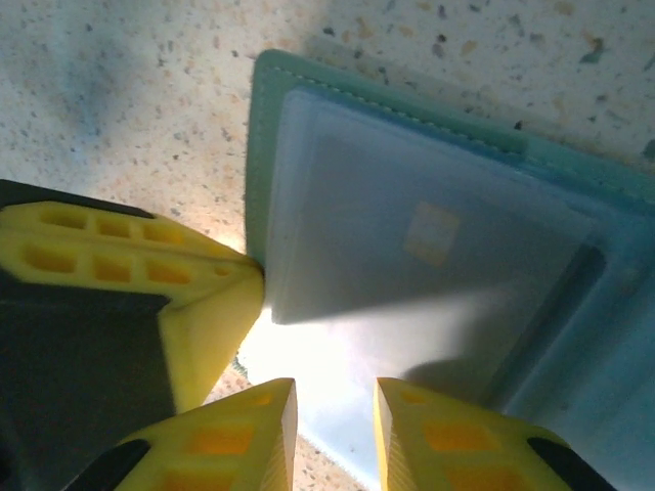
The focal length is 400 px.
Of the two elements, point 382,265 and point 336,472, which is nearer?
point 382,265

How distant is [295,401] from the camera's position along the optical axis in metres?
0.09

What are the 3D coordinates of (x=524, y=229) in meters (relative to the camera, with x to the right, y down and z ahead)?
(0.032, -0.003, 0.066)

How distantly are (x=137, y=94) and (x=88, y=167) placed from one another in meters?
0.05

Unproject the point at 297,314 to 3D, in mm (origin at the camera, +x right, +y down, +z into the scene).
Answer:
(-8, 17, 107)

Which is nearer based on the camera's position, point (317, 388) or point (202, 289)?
point (202, 289)

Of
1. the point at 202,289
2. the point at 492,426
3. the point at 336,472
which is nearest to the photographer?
the point at 492,426

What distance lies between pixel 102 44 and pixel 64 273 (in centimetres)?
9.0

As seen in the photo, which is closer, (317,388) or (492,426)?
(492,426)

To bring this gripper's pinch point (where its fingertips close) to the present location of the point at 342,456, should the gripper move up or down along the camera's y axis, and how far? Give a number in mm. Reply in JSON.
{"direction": "down", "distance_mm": 28}

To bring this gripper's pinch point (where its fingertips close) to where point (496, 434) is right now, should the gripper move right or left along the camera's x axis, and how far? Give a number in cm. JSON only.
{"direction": "right", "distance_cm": 2.6}

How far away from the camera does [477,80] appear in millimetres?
70

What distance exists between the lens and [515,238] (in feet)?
0.22

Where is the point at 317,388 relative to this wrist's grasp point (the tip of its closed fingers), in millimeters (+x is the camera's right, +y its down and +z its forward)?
(-5, 5, 20)

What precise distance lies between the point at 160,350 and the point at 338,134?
0.06m

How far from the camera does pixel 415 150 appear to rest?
72mm

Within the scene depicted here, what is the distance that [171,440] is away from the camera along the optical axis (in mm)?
64

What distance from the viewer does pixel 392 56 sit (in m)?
0.08

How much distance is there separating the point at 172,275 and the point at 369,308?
4.8 centimetres

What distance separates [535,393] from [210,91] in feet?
0.35

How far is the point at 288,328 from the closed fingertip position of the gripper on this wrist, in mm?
26

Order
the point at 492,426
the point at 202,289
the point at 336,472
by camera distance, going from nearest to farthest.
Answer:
the point at 492,426 → the point at 202,289 → the point at 336,472

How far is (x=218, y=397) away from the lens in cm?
16.6

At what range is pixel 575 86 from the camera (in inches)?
2.46

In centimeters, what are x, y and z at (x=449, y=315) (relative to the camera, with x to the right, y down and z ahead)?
(2.4, 1.3, 7.9)

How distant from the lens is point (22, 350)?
0.07m
